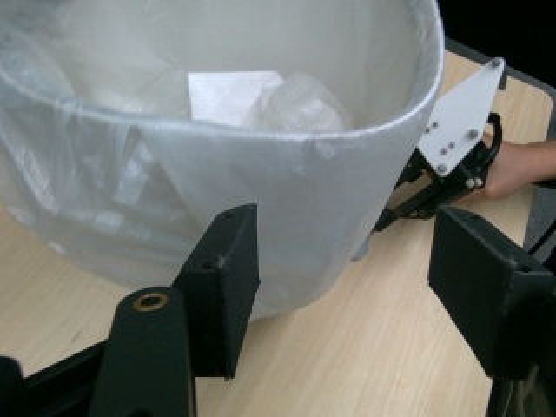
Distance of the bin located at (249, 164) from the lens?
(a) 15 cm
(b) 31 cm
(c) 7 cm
(a) 15 cm
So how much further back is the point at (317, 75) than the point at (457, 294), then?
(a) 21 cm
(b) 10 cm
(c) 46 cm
(a) 21 cm
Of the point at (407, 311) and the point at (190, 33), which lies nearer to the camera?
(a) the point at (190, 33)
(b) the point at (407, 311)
(a) the point at (190, 33)
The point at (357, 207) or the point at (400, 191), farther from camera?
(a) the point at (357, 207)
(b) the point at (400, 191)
(b) the point at (400, 191)
